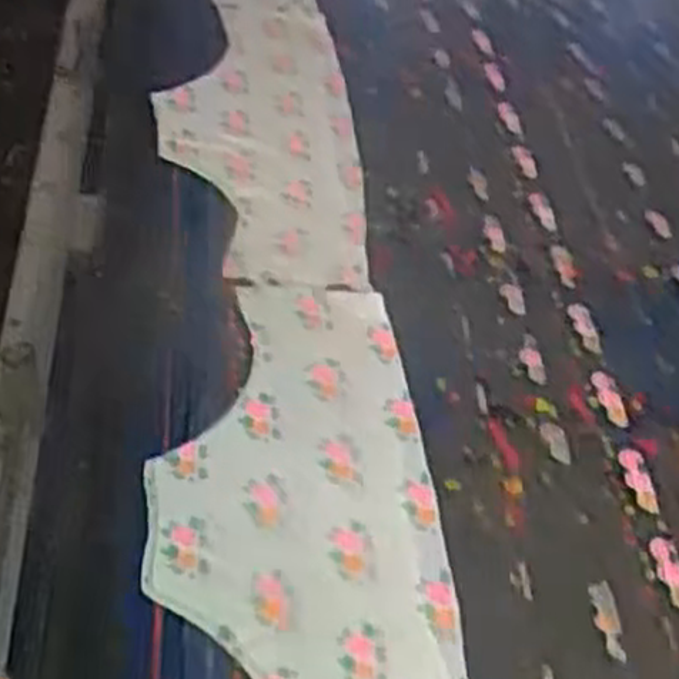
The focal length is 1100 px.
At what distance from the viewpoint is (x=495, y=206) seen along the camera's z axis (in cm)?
99.9

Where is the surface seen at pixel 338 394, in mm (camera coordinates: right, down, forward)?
(-1, 39, 789)

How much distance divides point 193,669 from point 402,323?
350 millimetres

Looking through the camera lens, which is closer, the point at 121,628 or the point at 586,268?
the point at 121,628

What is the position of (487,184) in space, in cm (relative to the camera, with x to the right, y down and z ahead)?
(13.0, -13.8, 102.4)

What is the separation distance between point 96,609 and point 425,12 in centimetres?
87.7

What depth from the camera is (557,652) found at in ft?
2.170

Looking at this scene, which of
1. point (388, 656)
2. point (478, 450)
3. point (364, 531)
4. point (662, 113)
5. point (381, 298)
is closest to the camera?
point (388, 656)

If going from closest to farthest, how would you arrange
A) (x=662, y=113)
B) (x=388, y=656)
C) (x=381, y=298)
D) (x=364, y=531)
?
(x=388, y=656) < (x=364, y=531) < (x=381, y=298) < (x=662, y=113)

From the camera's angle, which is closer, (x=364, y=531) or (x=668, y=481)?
(x=364, y=531)

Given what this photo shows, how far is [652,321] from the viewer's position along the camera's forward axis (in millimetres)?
928

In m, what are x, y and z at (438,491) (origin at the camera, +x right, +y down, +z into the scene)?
(0.065, 0.102, 0.747)

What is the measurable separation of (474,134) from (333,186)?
243 millimetres

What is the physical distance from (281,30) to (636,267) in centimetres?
45.2

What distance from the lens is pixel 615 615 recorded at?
687mm

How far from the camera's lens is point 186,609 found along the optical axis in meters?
0.638

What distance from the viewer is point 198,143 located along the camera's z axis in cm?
100.2

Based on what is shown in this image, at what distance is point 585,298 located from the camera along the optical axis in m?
0.928

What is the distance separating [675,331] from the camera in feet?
3.030

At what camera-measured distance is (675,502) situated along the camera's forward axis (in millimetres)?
771

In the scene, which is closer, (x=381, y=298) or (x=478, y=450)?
(x=478, y=450)

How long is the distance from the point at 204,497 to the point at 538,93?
0.646m

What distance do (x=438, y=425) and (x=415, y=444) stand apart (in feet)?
0.123
